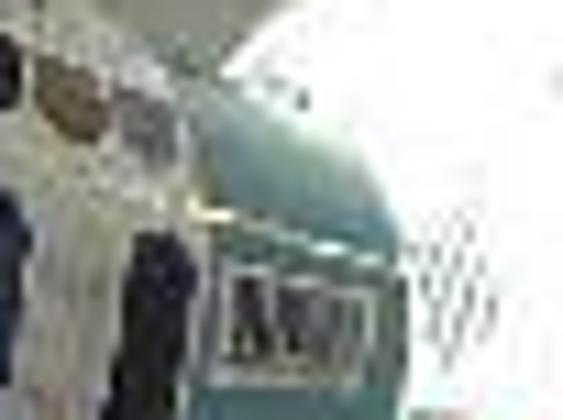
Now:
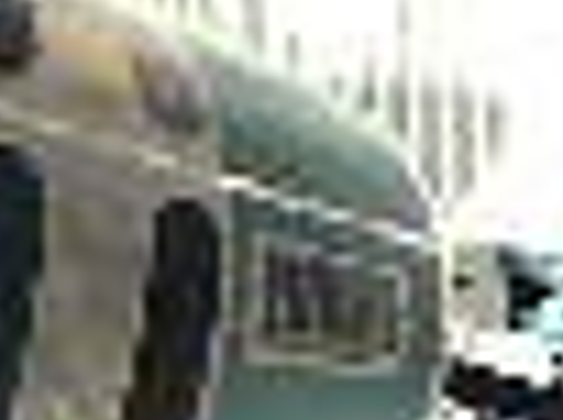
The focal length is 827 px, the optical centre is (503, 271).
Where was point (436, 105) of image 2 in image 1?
[455, 283]
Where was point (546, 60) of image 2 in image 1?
[556, 261]
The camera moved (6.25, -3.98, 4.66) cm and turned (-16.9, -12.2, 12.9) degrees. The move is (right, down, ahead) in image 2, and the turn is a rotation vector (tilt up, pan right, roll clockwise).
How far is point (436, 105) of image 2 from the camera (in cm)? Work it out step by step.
Same point in image 1: (455, 283)
Lens distortion: small
Without the rotation = (455, 283) rotated by (16.9, 12.2, -12.9) degrees = (609, 23)
Shift in x = 609 − 436 = 173 px
Pixels from centre = 609 − 503 = 106 px
Depth = (focal length × move right − pixels from centre × move ahead) ÷ shift = (827 × 6.25 − 106 × 4.66) ÷ 173 = (5168.75 − 493.96) ÷ 173 = 4674.79 ÷ 173 = 27.0 cm
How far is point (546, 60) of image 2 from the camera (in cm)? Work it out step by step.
Same point in image 1: (556, 261)
Lens distortion: small
Without the rotation = (556, 261) rotated by (16.9, 12.2, -12.9) degrees = (712, -29)
Shift in x = 712 − 546 = 166 px
Pixels from centre = 712 − 503 = 209 px
Depth = (focal length × move right − pixels from centre × move ahead) ÷ shift = (827 × 6.25 − 209 × 4.66) ÷ 166 = (5168.75 − 973.94) ÷ 166 = 4194.81 ÷ 166 = 25.3 cm
